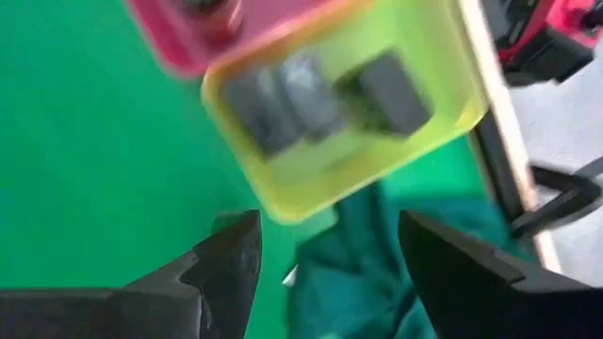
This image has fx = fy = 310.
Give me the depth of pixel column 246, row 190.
29.4 centimetres.
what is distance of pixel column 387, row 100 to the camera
20.6 centimetres.
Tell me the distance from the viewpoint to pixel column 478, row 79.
23.6 centimetres.
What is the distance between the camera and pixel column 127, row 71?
25.9 centimetres.
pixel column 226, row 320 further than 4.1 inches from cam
No.
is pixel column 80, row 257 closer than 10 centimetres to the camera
No.
